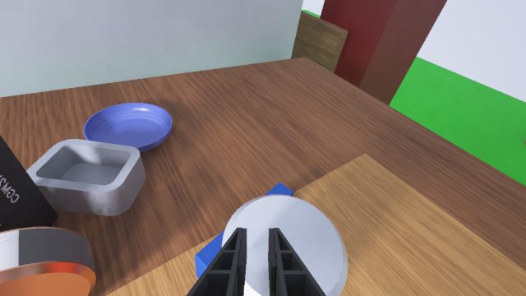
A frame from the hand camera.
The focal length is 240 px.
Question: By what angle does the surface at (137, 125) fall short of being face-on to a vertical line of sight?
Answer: 0 degrees

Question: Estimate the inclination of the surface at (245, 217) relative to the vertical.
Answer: 90 degrees

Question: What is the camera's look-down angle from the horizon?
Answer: 41 degrees

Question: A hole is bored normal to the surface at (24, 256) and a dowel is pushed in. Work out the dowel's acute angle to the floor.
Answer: 63 degrees

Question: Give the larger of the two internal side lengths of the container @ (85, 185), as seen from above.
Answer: 7 cm

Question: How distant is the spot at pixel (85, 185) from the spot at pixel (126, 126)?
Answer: 15 cm

